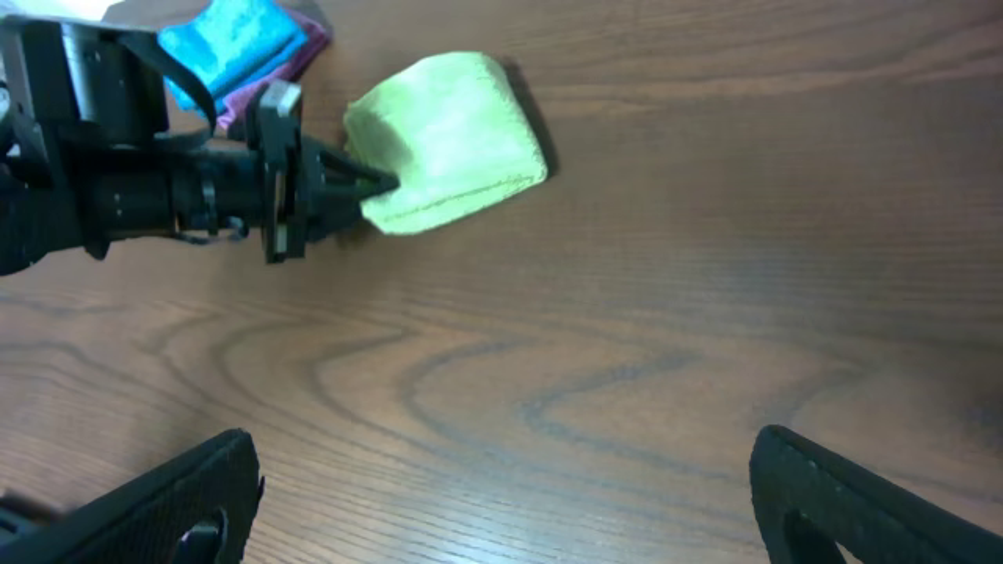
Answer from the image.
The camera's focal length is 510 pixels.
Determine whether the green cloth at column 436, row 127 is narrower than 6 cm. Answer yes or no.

No

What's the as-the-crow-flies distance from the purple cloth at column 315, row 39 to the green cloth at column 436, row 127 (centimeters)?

26.7 cm

